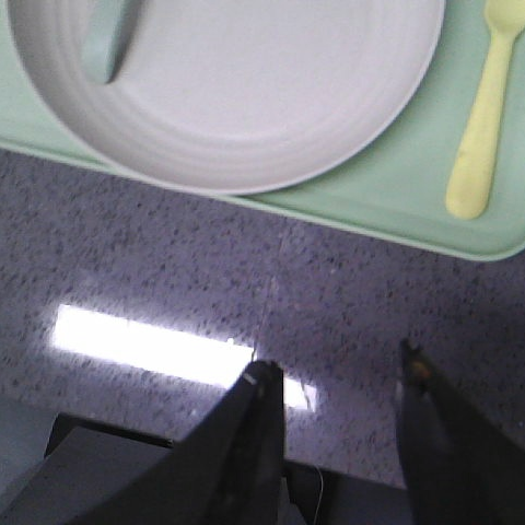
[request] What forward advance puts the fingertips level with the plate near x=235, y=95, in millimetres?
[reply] 214 mm
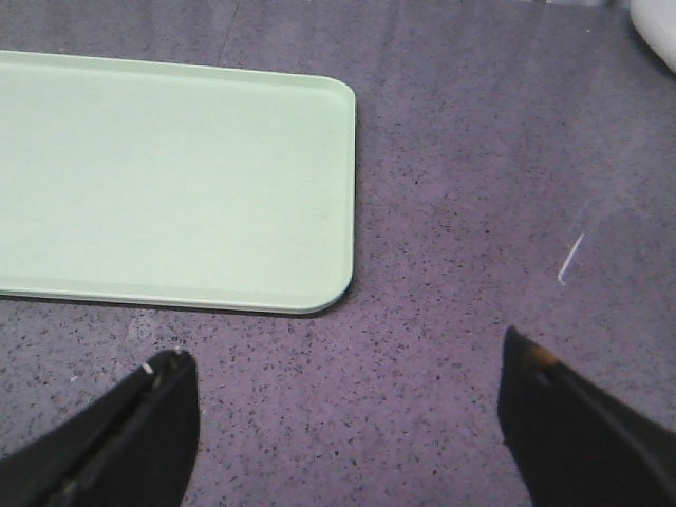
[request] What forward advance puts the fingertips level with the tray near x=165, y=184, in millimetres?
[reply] 282 mm
